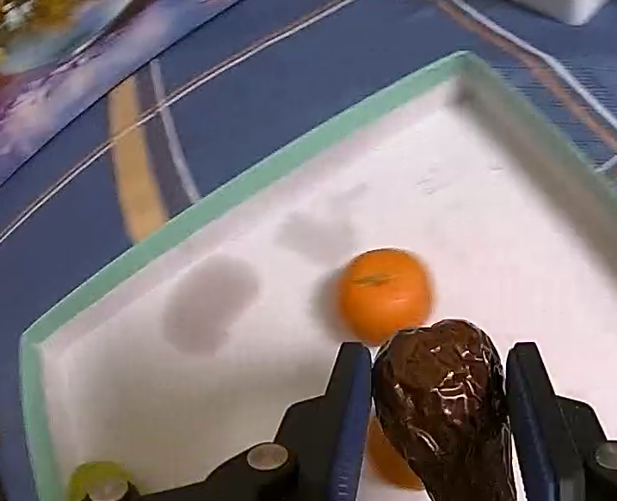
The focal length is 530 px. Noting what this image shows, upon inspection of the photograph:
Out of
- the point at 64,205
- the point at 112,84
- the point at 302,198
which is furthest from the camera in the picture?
the point at 112,84

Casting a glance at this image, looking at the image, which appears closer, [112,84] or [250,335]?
[250,335]

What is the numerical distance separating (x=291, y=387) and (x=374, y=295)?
0.062 meters

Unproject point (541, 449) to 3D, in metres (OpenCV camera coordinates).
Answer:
(0.036, 0.033, 0.074)

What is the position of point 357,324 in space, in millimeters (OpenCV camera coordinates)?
(18, 29, 202)

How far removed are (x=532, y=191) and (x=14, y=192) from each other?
15.82 inches

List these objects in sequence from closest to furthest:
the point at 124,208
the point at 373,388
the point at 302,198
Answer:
the point at 373,388
the point at 302,198
the point at 124,208

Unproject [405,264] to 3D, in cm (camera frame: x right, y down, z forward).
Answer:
(3.7, 0.5, 20.0)

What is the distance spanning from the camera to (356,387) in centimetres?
10.1

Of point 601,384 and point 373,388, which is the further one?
point 601,384

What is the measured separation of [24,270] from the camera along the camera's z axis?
343 millimetres

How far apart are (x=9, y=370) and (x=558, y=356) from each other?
32.6 centimetres

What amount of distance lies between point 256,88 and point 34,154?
23.0 centimetres

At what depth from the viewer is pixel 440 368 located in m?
0.108

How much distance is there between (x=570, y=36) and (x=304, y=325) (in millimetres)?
217

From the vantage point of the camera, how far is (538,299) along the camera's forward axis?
0.200 metres

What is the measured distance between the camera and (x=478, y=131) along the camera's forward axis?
0.249 meters

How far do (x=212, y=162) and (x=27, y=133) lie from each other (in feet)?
0.721

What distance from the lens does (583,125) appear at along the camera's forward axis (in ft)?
0.745

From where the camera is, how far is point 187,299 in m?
0.271

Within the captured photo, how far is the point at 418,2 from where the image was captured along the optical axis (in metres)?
0.317

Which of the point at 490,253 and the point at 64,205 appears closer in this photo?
the point at 490,253

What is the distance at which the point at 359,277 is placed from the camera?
0.201m
